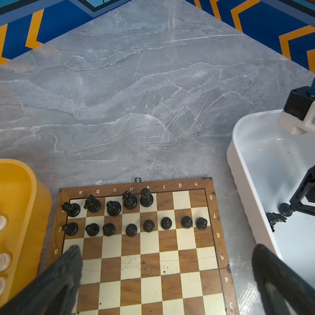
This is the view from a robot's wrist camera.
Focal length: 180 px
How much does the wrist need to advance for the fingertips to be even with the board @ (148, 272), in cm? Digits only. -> 7.9
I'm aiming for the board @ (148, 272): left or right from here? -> left
